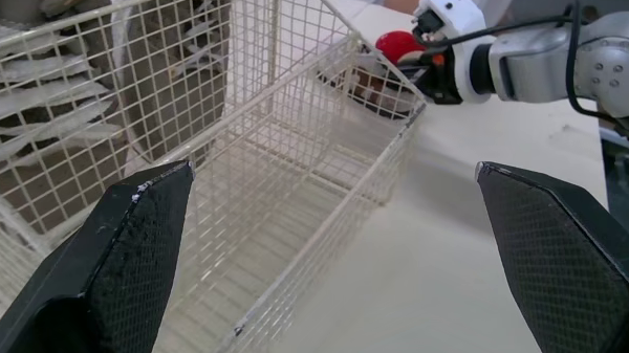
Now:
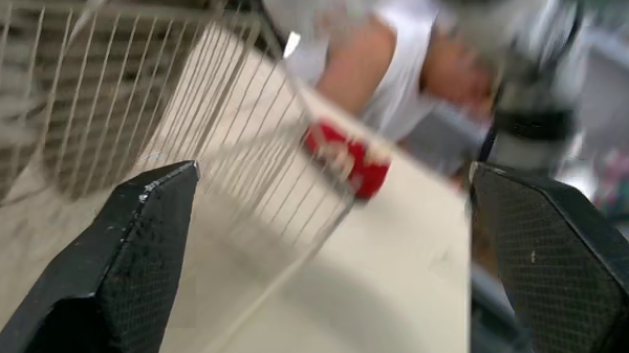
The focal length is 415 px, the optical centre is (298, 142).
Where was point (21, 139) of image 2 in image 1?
[109, 133]
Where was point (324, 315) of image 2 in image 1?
[432, 218]
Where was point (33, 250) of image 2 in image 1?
hidden
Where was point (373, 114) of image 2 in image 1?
hidden
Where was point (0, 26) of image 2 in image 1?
[51, 49]
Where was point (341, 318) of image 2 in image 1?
[450, 217]
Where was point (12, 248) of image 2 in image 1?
hidden
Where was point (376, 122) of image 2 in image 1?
hidden
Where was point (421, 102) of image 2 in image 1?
out of view
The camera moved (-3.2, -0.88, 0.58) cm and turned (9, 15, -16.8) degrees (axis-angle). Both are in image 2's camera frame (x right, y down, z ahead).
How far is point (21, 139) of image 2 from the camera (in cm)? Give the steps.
In image 1: (109, 133)
Lens distortion: small
With the camera's turn undone = (109, 133) rotated by (-9, -15, 16.8) degrees = (-39, 120)
Shift in x = -39 - 21 = -60 px
Pixels from centre = -39 - 298 = -337 px
Depth = (focal length * move right - pixels from centre * move ahead) / shift = (415 * (-3.2) - (-337) * 0.58) / (-60) = (-1328 - (-195.46)) / (-60) = -1132.54 / (-60) = 18.9 cm
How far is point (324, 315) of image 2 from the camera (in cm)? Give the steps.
In image 1: (432, 218)
Lens distortion: small
With the camera's turn undone = (432, 218) rotated by (-9, -15, 16.8) degrees = (287, 303)
Shift in x = 287 - 324 = -37 px
Pixels from centre = 287 - 298 = -11 px
Depth = (focal length * move right - pixels from centre * move ahead) / shift = (415 * (-3.2) - (-11) * 0.58) / (-37) = (-1328 - (-6.38)) / (-37) = -1321.62 / (-37) = 35.7 cm
